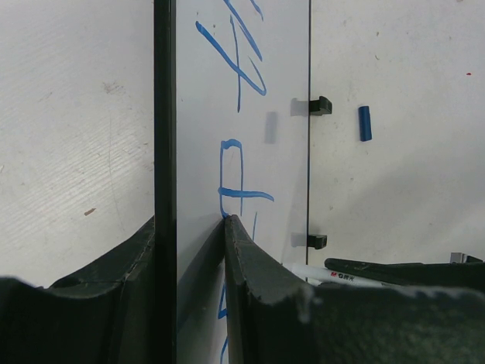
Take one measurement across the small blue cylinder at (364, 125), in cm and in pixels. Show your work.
Physical size ≈ 4.1 cm
Edges: (363, 106), (366, 141)
Size in the image = sqrt((366 - 363)^2 + (141 - 106)^2) = 35 px
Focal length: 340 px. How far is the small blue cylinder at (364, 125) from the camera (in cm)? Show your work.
Depth = focal length * physical size / size in the image = 340 * 4.1 / 35 = 39.8 cm
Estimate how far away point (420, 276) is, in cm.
19.2
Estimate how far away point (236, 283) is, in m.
0.08
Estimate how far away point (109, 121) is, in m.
0.34
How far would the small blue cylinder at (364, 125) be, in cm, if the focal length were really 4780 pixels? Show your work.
Depth = focal length * physical size / size in the image = 4780 * 4.1 / 35 = 559.9 cm
